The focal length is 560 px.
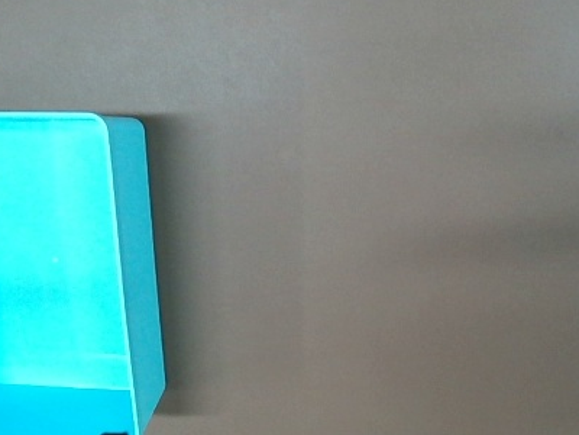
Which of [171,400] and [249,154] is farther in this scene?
[171,400]

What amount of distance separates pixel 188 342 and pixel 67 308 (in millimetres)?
140

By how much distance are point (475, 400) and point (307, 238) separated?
0.256 metres

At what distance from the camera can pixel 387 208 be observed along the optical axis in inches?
21.88

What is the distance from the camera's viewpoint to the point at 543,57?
1.662 ft

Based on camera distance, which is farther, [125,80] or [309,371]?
[309,371]

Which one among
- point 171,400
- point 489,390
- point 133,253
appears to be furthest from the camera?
point 171,400

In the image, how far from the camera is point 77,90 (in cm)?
57.5

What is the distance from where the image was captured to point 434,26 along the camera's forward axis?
0.515m

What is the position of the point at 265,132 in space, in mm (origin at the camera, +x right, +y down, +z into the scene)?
(-22, -82, 557)

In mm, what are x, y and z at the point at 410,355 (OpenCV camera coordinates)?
(130, 148, 586)

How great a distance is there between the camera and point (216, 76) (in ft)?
1.813

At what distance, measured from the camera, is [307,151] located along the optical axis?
0.555 meters

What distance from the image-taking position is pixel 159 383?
0.607 m

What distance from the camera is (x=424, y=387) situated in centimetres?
59.1

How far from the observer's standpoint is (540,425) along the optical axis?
0.582 meters

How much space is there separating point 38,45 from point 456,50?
399 mm

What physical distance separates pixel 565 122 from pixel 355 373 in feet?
1.084

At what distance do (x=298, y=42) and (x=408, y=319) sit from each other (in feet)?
0.972

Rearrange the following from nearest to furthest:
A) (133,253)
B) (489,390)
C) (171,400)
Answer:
1. (133,253)
2. (489,390)
3. (171,400)

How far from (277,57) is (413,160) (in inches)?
6.36

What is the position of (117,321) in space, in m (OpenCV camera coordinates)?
(-0.188, 0.114, 0.624)

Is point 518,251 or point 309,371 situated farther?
point 309,371
